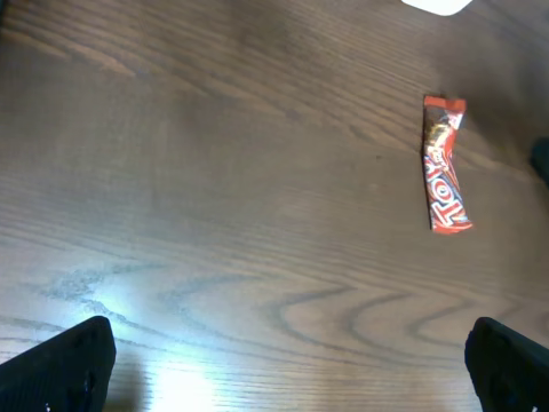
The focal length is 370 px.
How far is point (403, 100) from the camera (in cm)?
47.4
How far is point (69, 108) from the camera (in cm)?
35.6
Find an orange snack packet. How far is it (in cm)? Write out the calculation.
Pixel: (443, 110)
Edges: (442, 99), (449, 234)
Size in pixels = sqrt((449 - 442)^2 + (234 - 99)^2) = 135 px
Real size: about 17.9 cm
Distance = focal length * real size / size in pixels = 370 * 17.9 / 135 = 49.1 cm
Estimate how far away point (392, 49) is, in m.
0.468
